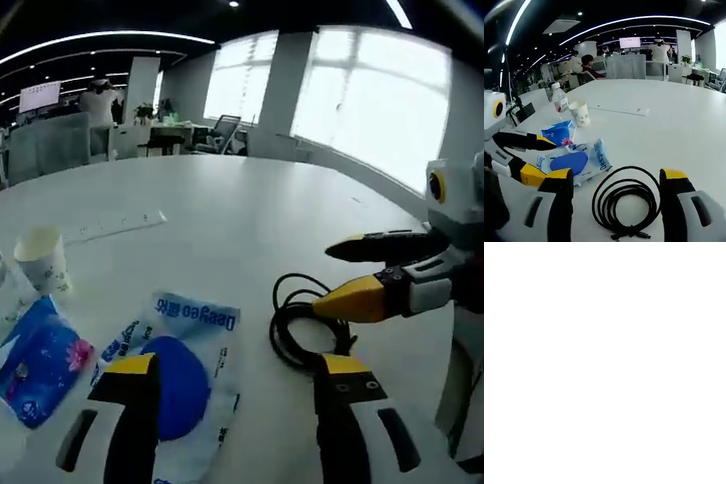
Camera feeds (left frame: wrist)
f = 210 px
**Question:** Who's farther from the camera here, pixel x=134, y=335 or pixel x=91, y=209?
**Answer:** I think pixel x=91, y=209.

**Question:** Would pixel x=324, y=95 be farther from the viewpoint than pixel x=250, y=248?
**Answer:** Yes.

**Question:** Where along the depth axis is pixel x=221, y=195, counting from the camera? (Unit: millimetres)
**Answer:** Pixel x=221, y=195 sits about 513 mm away.

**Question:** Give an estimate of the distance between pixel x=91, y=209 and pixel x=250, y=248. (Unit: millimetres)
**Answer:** approx 380 mm

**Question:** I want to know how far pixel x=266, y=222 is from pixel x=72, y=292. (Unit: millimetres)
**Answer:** About 371 mm.

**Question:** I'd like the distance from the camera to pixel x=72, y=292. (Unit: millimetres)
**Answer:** 225 mm.

